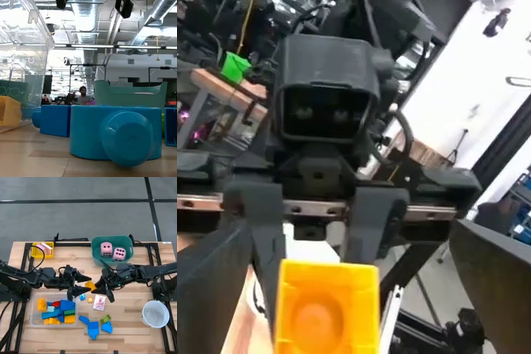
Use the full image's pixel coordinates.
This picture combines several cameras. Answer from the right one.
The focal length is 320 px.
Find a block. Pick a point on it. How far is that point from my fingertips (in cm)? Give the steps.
Where the fingertips would meet: at (355, 235), depth ~ 11.0 cm
Block: at (326, 305), depth ~ 10.3 cm
Ahead = object depth - fingertip depth = 10.3 - 11.0 = -0.7 cm
Right of the fingertips ~ -1.0 cm
Down from the fingertips ~ 2.1 cm
Distance = sqrt(ahead**2 + right**2 + down**2) = sqrt((-0.7)**2 + (-1.0)**2 + 2.1**2) = 2.4 cm
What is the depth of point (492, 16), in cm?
417.1
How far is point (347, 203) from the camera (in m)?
0.187
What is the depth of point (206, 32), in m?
4.105
